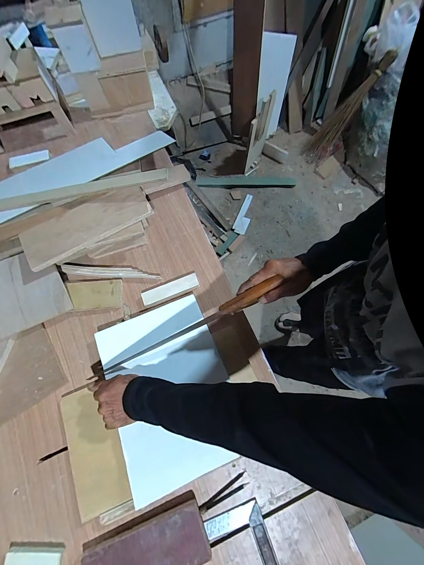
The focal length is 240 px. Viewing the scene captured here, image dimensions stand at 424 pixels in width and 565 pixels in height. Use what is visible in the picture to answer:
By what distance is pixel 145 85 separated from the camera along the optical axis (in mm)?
712

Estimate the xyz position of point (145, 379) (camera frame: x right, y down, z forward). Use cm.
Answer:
(-13.1, 19.2, 47.4)

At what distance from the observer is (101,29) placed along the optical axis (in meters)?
0.692

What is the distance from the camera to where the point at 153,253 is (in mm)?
624

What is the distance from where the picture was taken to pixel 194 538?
1.367ft

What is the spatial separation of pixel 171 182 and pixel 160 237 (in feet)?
0.506

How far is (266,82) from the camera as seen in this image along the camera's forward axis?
4.782 feet

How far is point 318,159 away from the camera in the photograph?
62.03 inches

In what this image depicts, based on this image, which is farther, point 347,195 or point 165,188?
point 347,195

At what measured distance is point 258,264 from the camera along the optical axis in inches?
55.68

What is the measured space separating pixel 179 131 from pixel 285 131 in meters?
0.738

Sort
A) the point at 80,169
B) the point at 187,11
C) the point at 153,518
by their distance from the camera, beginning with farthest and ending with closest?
the point at 187,11
the point at 80,169
the point at 153,518

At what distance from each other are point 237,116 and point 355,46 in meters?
0.704

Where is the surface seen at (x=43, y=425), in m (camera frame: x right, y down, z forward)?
(-0.352, 0.299, 0.504)

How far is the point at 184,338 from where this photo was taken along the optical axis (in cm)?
53.0

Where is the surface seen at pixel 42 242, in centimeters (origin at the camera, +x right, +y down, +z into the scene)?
(-37.1, -8.8, 52.6)

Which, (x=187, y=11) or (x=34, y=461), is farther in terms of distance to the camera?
(x=187, y=11)

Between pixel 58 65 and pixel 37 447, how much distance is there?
1.037 metres

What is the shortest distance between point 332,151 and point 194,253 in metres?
1.502

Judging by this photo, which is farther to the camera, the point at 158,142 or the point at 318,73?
the point at 318,73

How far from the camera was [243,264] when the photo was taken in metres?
1.408

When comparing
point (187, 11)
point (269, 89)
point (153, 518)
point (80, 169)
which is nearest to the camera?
point (153, 518)

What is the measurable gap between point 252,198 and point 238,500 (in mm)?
1440
